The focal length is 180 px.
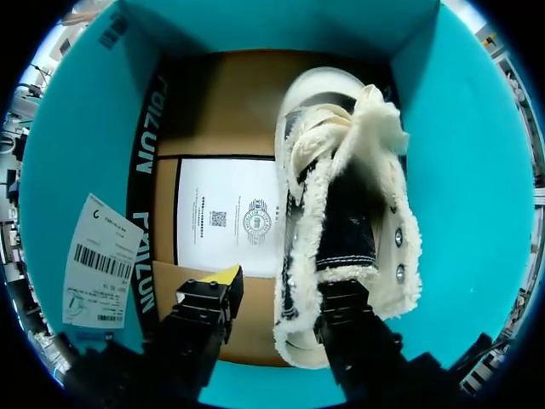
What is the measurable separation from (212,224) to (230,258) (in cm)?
3.7

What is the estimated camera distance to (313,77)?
10.7 cm

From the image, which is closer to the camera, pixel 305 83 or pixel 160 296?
pixel 305 83

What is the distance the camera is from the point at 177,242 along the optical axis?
166mm

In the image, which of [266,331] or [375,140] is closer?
[375,140]

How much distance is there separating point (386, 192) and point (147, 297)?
0.242m

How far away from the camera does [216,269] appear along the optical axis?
0.540ft

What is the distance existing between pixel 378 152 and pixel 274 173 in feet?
0.329

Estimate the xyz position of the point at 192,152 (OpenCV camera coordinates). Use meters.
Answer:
(-0.083, -0.051, 0.166)

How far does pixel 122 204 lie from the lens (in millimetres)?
118

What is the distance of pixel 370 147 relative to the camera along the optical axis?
7.7 centimetres

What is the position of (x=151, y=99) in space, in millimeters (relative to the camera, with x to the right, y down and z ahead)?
(-131, -110, 133)

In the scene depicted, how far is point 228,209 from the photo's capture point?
0.542ft

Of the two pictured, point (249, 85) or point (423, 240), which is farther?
point (249, 85)

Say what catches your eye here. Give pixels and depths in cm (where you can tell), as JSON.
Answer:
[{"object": "paper sheet", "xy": [225, 218], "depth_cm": 16.5}, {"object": "white fleece-lined shoe", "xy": [348, 213]}, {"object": "loose label", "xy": [101, 265]}]

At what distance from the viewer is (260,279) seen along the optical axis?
6.41 inches

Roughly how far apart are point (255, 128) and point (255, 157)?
0.030 m

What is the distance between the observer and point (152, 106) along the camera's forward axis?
0.139m
